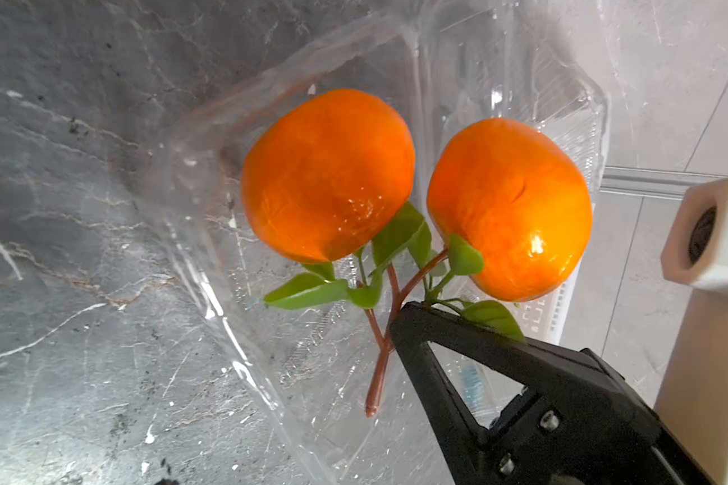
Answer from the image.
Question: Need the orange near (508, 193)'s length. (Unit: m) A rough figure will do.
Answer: I'd guess 0.06 m.

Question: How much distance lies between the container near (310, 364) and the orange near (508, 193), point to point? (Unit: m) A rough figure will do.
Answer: The distance is about 0.16 m.

